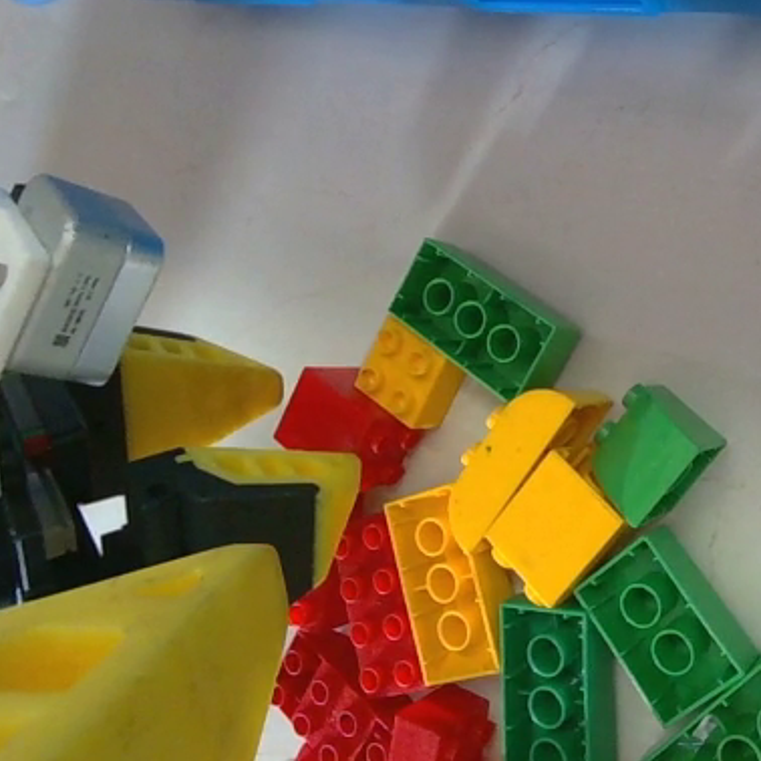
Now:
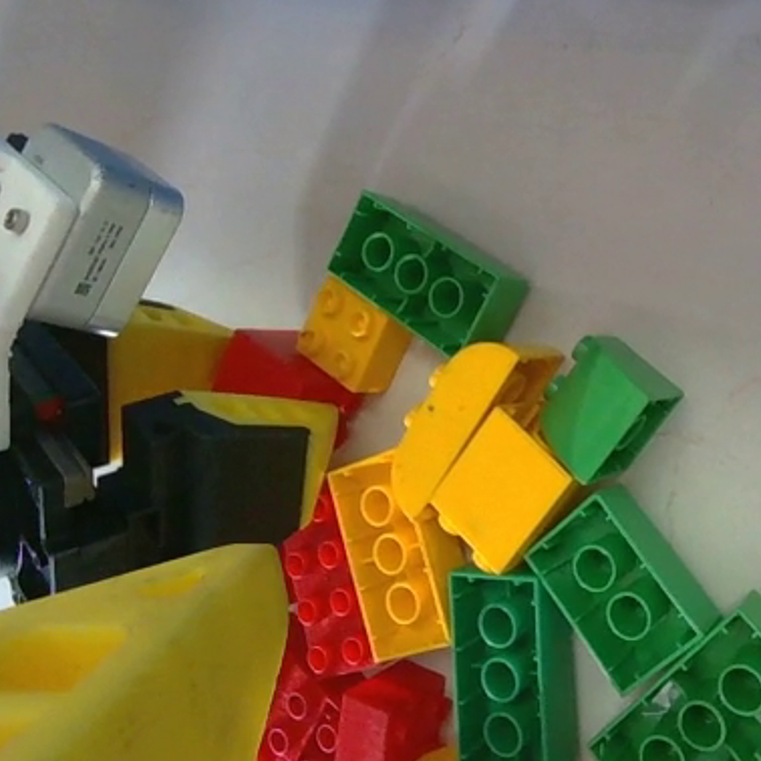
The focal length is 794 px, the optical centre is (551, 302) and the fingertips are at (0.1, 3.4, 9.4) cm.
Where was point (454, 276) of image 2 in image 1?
[511, 323]
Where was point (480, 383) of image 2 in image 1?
[536, 427]
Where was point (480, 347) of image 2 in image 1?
[537, 393]
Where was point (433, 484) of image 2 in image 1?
[489, 519]
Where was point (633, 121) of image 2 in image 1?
[685, 183]
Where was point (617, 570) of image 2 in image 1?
[662, 608]
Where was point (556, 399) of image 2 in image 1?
[607, 444]
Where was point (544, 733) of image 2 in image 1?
[588, 760]
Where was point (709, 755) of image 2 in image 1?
out of view
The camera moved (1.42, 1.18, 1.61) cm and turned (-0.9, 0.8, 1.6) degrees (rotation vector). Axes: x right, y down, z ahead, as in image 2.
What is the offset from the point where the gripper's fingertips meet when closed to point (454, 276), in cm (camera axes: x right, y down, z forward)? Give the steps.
Match in image 1: (511, 323)
Lens distortion: small
With the camera's turn undone = (511, 323) rotated by (0.9, -0.8, -1.6) degrees = (500, 312)
Shift in x = 500 - 454 = 46 px
Pixels from centre = 500 - 551 = -51 px
Depth = (focal length * move right - pixels from centre * move ahead) / shift = (794 * 1.42 - (-51) * 1.61) / 46 = (1127.48 - (-82.11)) / 46 = 1209.59 / 46 = 26.3 cm
Right of the camera = (x - centre x) * depth / focal length = (454 - 551) * 26.3 / 794 = -3.2 cm
Down from the camera = (y - centre y) * depth / focal length = (276 - 302) * 26.3 / 794 = -0.9 cm
From the fingertips = (right, down, depth) - fingertips = (-3.2, -0.9, 26.3) - (0.1, 3.4, 9.4) = (-3.3, -4.3, 16.9) cm
Between the fingers? no
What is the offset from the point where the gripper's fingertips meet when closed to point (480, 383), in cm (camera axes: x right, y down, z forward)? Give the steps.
Match in image 1: (536, 427)
Lens distortion: small
With the camera's turn undone = (536, 427) rotated by (0.9, -0.8, -1.6) degrees = (528, 415)
Shift in x = 528 - 480 = 48 px
Pixels from centre = 528 - 551 = -23 px
Depth = (focal length * move right - pixels from centre * move ahead) / shift = (794 * 1.42 - (-23) * 1.61) / 48 = (1127.48 - (-37.03)) / 48 = 1164.51 / 48 = 24.3 cm
Right of the camera = (x - centre x) * depth / focal length = (480 - 551) * 24.3 / 794 = -2.2 cm
Down from the camera = (y - centre y) * depth / focal length = (383 - 302) * 24.3 / 794 = 2.5 cm
From the fingertips = (right, down, depth) - fingertips = (-2.2, 2.5, 24.3) - (0.1, 3.4, 9.4) = (-2.3, -0.9, 14.9) cm
Between the fingers? no
